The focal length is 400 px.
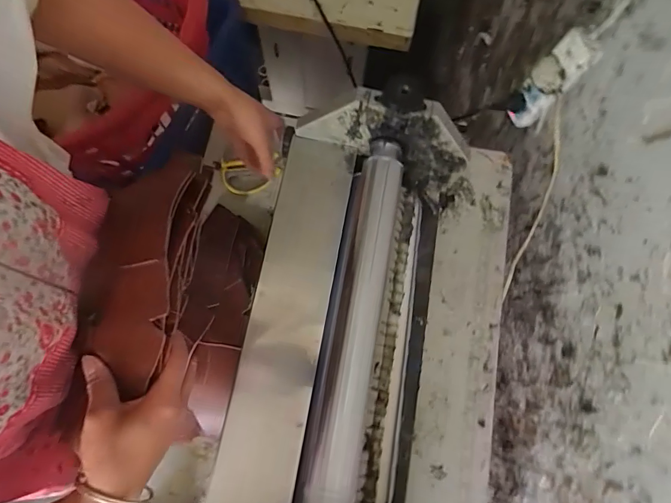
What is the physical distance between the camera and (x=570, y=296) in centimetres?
60.3

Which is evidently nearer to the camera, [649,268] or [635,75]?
[649,268]

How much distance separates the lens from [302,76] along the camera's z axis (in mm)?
1210

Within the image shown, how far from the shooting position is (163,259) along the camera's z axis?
331 mm

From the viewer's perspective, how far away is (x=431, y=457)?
22.93 inches

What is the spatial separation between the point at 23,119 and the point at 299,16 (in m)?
0.599

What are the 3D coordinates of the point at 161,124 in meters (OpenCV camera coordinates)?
(-0.271, -0.198, 0.617)

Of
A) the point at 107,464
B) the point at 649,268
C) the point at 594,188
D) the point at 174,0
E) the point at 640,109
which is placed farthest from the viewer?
the point at 174,0

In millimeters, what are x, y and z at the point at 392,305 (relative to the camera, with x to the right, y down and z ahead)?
(72, 68, 506)

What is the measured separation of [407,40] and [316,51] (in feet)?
1.512

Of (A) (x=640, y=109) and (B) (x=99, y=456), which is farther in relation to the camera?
(A) (x=640, y=109)

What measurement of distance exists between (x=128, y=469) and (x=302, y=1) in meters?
0.775

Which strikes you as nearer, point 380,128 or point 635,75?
point 380,128

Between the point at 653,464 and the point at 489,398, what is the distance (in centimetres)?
21.1

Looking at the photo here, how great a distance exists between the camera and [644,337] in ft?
1.472

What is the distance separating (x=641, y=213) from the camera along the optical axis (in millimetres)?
481

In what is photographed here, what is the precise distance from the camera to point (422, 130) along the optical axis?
0.454 meters

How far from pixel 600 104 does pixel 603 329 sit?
13.32 inches

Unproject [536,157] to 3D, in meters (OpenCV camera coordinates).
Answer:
(0.383, -0.181, 0.767)

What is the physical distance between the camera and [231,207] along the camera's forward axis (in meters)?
0.657

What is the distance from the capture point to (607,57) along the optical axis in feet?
1.861

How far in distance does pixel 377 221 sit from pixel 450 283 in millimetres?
214

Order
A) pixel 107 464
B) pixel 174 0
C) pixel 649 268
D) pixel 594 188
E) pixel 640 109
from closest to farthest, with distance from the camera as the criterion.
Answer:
pixel 107 464 < pixel 649 268 < pixel 640 109 < pixel 594 188 < pixel 174 0
